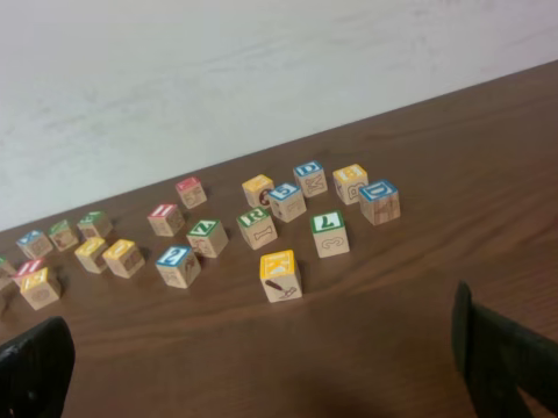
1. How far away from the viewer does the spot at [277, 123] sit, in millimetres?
606
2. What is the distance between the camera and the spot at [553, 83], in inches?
21.9
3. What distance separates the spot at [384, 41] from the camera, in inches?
22.3
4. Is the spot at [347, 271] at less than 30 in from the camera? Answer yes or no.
Yes
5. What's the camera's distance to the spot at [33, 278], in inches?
16.3
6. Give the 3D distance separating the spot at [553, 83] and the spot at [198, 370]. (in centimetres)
60.5
